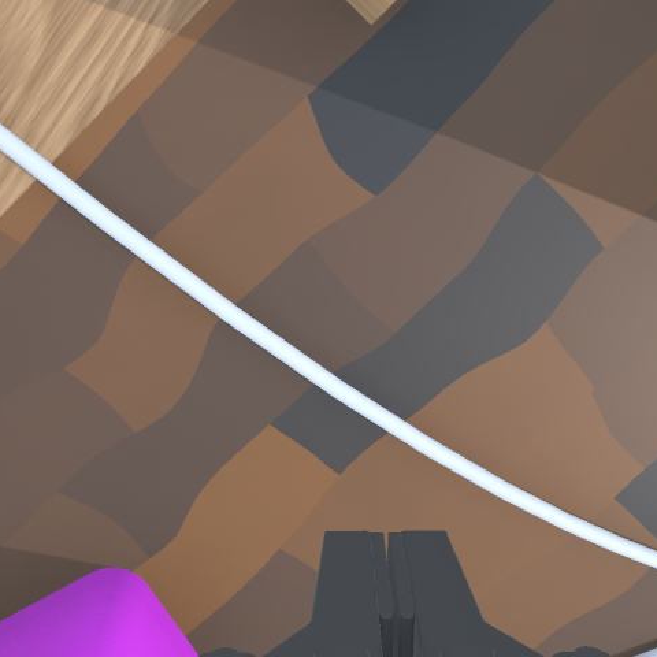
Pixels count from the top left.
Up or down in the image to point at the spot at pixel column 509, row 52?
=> up
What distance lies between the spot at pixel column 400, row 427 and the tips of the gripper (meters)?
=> 0.104
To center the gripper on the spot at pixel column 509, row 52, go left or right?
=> right
